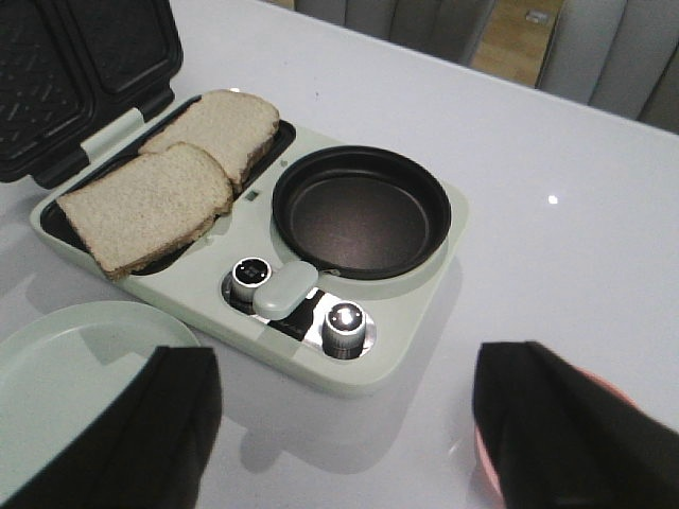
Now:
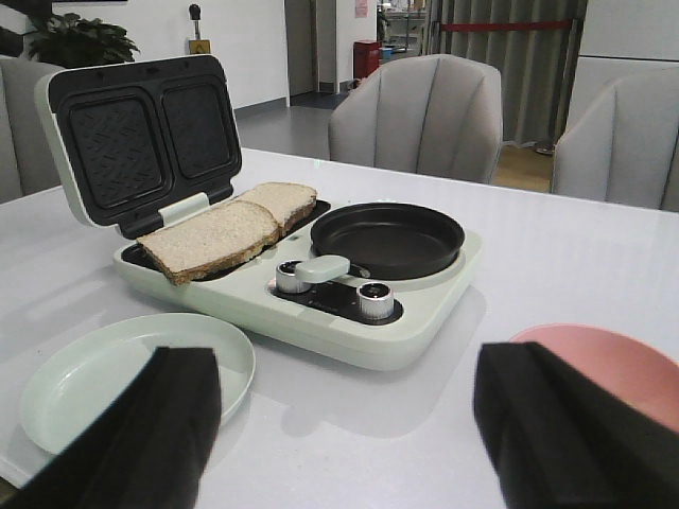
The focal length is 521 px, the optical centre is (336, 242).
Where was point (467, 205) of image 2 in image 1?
[449, 111]
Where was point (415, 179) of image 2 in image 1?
[391, 55]
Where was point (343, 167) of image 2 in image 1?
[308, 25]
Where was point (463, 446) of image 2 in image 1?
[424, 485]
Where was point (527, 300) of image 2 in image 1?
[504, 271]
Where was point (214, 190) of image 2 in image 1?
[150, 101]
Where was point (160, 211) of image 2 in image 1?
[83, 145]
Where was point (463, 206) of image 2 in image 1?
[444, 113]
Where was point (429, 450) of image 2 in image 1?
[390, 490]
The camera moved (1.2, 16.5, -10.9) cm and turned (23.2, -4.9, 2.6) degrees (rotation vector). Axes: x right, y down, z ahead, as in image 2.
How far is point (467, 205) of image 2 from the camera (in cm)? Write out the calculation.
In image 1: (449, 111)
Lens distortion: small
With the camera's turn undone = (449, 111) rotated by (-23.2, 4.9, -2.6) degrees = (493, 319)
Shift in y = 319 − 205 = 114 px
Pixels from centre = 319 − 242 = 77 px
Depth = (focal length × move down − pixels from centre × move ahead) / shift = (521 × 16.5 − 77 × (-10.9)) / 114 = (8596.5 − (-839.3)) / 114 = 9435.8 / 114 = 82.8 cm
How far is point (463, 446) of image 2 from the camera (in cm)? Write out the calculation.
In image 1: (424, 485)
Lens distortion: small
With the camera's turn undone = (424, 485) rotated by (-23.2, 4.9, -2.6) degrees = (534, 829)
Shift in y = 829 − 446 = 383 px
Pixels from centre = 829 − 242 = 587 px
Depth = (focal length × move down − pixels from centre × move ahead) / shift = (521 × 16.5 − 587 × (-10.9)) / 383 = (8596.5 − (-6398.3)) / 383 = 14994.8 / 383 = 39.2 cm
